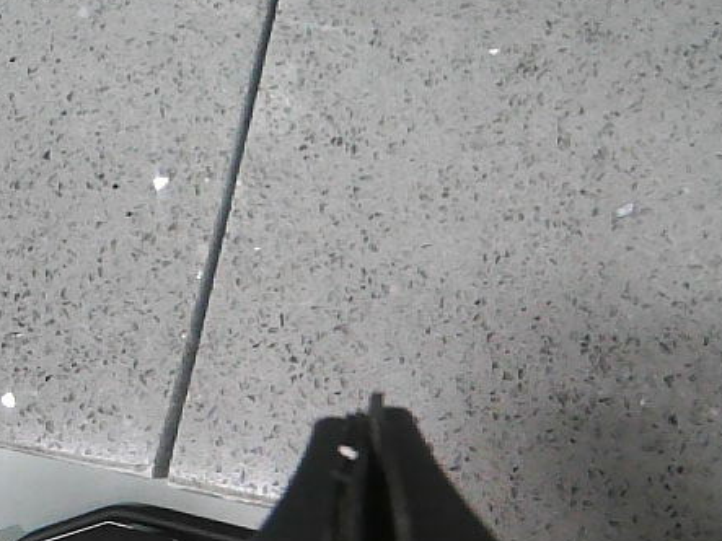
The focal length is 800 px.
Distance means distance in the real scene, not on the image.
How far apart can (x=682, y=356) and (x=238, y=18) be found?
6.78 inches

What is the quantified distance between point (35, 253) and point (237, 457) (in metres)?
0.091

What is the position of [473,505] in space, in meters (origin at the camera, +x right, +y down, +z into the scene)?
(0.031, 0.064, 0.221)

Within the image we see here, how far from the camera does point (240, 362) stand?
23.7 cm

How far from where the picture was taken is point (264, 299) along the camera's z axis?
0.789 ft

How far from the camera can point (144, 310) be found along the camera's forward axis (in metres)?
0.243

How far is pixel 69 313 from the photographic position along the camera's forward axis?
0.245m

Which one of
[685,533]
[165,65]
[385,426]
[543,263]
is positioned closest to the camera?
[385,426]

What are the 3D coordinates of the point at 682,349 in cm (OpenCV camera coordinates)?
(8.9, 2.2, 22.7)

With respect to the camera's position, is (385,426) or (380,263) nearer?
(385,426)

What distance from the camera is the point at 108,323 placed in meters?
0.243

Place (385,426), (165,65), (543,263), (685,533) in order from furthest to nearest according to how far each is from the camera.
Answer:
(165,65), (543,263), (685,533), (385,426)

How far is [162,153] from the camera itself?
0.255 m

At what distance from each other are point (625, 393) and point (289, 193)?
114 mm

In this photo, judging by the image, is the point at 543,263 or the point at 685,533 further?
the point at 543,263

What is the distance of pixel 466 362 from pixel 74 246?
4.96 inches

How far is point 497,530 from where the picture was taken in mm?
219

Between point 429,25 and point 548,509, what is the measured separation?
0.151m

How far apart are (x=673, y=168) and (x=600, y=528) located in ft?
0.345

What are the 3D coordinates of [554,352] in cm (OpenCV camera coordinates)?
(5.5, 2.3, 22.9)

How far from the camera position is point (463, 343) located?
9.14 inches

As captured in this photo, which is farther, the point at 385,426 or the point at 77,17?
the point at 77,17

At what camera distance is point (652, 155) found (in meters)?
0.241
